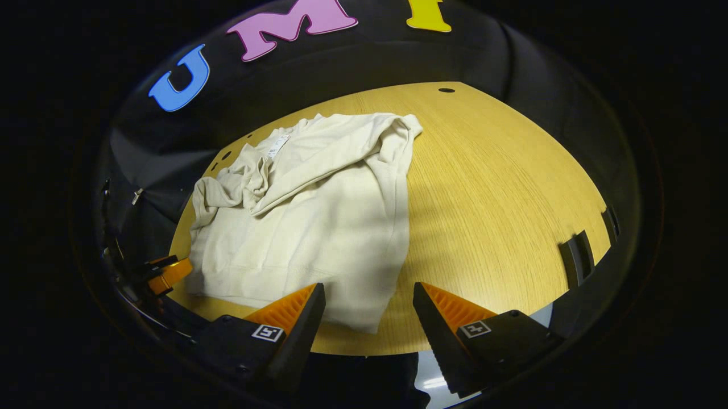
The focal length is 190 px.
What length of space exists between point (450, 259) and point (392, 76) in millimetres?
681

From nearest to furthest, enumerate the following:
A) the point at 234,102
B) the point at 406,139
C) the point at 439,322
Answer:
the point at 439,322 < the point at 406,139 < the point at 234,102

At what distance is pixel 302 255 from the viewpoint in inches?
7.61

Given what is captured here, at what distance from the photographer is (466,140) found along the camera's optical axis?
10.62 inches

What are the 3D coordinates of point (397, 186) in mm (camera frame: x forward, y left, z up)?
(220, -40, 31)

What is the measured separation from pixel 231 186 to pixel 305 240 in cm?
33.9

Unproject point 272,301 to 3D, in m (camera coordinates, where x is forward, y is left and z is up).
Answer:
(0.176, 0.114, -0.129)

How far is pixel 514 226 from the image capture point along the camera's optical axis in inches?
6.45

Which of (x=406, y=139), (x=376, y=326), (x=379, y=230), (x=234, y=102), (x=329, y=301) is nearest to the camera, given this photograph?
(x=376, y=326)

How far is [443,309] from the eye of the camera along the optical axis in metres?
0.092

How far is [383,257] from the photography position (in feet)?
0.617

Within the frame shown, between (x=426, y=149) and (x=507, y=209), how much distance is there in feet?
0.561

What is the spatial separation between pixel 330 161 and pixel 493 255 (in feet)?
0.829

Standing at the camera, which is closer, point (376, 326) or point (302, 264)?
point (376, 326)

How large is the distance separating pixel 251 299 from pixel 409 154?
31.4cm

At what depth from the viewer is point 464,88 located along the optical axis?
1.427 feet

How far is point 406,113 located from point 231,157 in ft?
2.048

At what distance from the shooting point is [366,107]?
449 millimetres

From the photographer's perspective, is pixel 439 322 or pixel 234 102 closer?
pixel 439 322

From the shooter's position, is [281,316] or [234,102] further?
[234,102]

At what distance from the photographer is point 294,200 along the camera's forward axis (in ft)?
0.859

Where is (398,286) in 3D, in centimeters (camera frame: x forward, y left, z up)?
(16.8, -3.4, -8.9)

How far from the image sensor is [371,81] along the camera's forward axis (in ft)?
1.657
